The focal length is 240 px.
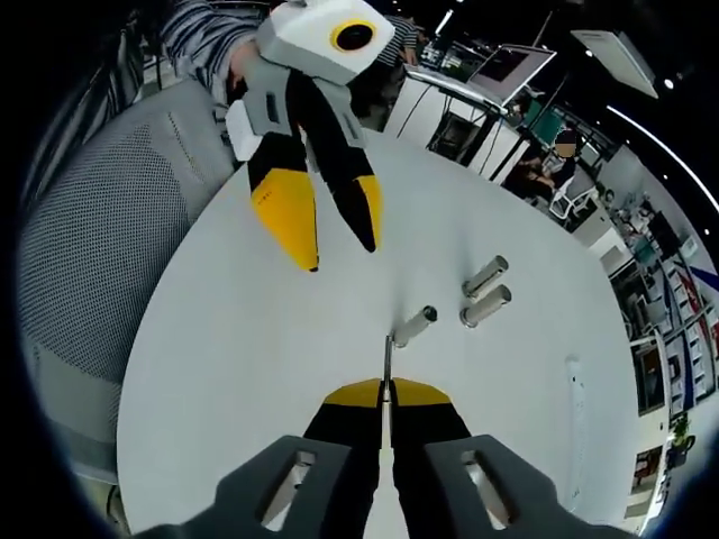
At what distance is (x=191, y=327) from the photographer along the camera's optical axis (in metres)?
0.16

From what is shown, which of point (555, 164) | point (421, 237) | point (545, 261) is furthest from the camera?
point (555, 164)

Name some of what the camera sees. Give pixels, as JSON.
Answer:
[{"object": "grey mesh chair", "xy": [91, 258]}, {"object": "cotter pin", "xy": [388, 357]}]

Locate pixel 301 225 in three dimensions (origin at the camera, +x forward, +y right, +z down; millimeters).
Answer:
(97, -31, -22)

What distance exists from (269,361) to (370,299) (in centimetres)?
11.5

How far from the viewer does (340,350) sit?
20.2 cm

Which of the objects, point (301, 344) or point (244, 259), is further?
point (244, 259)

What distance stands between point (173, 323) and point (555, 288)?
1.950 feet

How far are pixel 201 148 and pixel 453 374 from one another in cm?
40.5

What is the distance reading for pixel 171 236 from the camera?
0.675 ft

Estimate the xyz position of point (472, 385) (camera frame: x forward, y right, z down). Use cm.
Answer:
(22.0, 10.5, 11.7)

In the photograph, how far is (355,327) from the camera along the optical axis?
0.22 m

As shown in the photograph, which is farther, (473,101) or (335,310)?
(473,101)

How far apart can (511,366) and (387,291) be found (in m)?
0.19

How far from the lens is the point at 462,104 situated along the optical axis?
57.85 inches

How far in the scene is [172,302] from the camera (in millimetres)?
167

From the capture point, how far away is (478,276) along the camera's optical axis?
0.878ft

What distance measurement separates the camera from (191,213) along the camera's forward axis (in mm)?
231
